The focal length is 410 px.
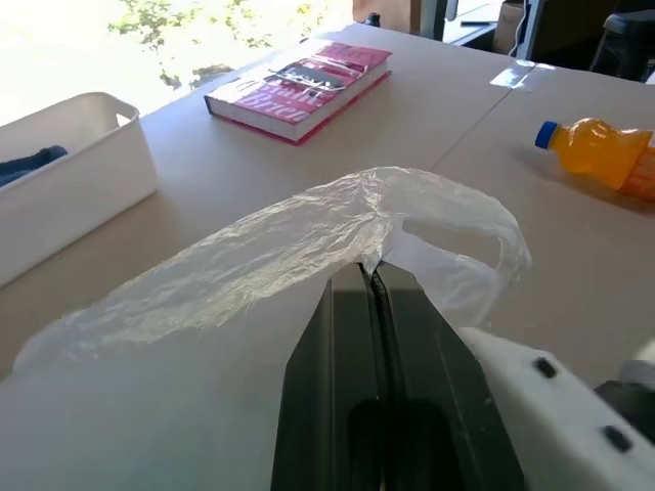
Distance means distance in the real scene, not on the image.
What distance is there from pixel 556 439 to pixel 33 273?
440 millimetres

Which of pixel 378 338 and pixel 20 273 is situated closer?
pixel 378 338

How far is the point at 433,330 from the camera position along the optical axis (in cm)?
6.9

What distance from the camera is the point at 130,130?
1.297ft

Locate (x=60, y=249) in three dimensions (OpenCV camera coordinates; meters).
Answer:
(-0.261, 0.002, 0.395)

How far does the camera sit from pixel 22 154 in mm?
411

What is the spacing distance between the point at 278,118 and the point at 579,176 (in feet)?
1.122

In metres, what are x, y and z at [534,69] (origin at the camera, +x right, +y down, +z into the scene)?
(0.313, -0.267, 0.598)

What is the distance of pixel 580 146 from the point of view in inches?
15.17

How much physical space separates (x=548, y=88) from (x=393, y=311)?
608mm

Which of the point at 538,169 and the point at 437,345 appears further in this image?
the point at 538,169

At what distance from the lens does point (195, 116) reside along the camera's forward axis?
1.915ft

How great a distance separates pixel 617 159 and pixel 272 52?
0.532 m

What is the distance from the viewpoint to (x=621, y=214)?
1.222 ft

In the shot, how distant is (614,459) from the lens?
8.0 centimetres

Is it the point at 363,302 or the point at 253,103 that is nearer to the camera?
the point at 363,302

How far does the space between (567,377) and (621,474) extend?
22mm

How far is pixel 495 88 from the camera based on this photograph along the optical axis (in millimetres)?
562

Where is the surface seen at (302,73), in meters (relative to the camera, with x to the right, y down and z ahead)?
(-0.034, -0.250, 0.577)

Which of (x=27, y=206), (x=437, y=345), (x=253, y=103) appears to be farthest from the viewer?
(x=253, y=103)

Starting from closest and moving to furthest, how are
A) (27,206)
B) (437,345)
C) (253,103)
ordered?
(437,345)
(27,206)
(253,103)

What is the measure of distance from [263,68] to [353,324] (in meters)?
0.613

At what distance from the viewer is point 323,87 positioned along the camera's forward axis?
0.540 metres
